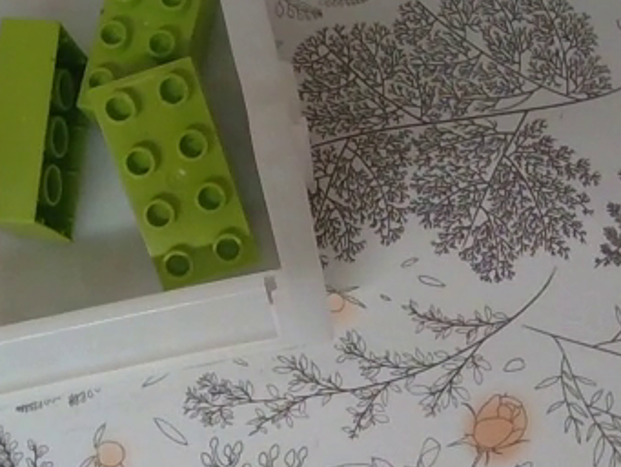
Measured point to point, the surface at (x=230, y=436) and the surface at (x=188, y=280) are 5.5 cm apart.
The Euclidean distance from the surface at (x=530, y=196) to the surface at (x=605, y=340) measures 5.4 cm.
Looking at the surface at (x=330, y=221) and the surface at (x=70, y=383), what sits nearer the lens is the surface at (x=70, y=383).
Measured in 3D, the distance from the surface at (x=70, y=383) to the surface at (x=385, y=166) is 12.4 cm.
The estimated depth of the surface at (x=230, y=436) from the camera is 23.2 cm.
